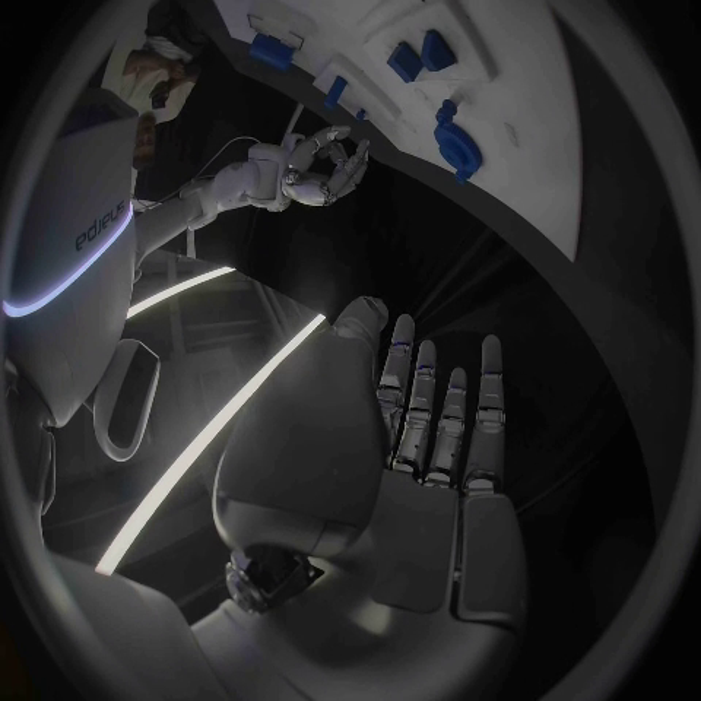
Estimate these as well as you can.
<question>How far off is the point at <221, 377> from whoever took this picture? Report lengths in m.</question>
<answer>2.223</answer>
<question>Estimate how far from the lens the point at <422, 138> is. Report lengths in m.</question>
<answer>0.207</answer>
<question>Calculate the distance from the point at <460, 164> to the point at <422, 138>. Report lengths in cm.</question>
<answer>10.1</answer>
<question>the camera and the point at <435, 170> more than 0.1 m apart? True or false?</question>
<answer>true</answer>
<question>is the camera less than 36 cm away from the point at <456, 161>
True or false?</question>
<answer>true</answer>
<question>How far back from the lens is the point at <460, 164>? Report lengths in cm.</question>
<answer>15.4</answer>
